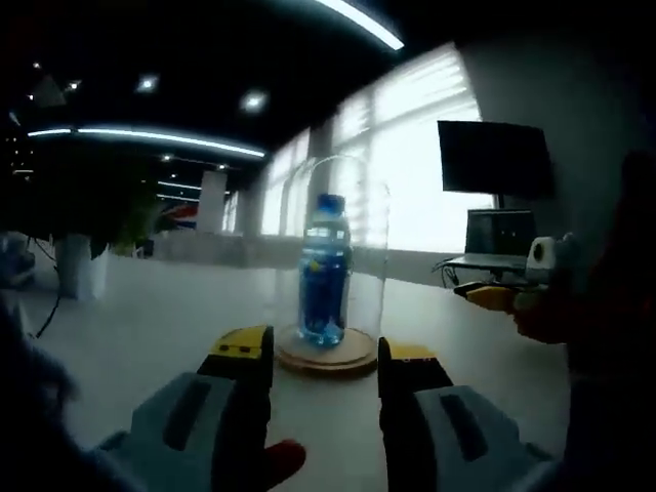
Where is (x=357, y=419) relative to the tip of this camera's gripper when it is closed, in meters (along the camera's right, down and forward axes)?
(0.025, 0.115, 0.020)

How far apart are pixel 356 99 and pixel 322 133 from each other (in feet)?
2.605

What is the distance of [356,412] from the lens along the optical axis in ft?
0.507

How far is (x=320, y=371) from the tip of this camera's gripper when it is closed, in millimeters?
146

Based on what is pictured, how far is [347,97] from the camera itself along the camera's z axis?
8.292 feet

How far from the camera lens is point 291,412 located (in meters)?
0.148

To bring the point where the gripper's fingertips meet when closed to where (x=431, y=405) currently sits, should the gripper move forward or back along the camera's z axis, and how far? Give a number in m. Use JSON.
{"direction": "back", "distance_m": 0.077}

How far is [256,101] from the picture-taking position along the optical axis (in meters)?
2.784

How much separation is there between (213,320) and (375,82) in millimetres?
2766

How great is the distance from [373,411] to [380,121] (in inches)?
92.13

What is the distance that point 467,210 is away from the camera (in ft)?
3.184

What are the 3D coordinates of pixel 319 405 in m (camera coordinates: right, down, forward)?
(-0.013, 0.164, 0.164)

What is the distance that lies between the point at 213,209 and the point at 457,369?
5.681m

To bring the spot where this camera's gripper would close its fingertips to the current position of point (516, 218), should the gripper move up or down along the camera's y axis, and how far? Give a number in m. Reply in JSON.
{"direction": "up", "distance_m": 0.136}

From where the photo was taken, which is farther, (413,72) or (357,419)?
(413,72)

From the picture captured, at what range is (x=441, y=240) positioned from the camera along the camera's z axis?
1.391 m

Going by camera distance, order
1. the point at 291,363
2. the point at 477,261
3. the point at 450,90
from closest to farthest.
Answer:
1. the point at 291,363
2. the point at 477,261
3. the point at 450,90

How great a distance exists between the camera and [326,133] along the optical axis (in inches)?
113.63

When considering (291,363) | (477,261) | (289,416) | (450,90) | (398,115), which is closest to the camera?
(289,416)

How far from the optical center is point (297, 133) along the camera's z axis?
12.332 feet

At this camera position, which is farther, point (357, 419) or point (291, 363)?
point (291, 363)

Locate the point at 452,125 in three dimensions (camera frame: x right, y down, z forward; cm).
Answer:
(60.1, -55.9, 86.5)

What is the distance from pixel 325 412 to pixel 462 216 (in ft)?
4.755

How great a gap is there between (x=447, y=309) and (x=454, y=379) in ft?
1.269

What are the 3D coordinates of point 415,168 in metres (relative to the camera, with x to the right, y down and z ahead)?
(0.676, -0.559, 1.626)

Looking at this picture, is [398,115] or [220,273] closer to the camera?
[220,273]

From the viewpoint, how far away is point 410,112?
1.671 meters
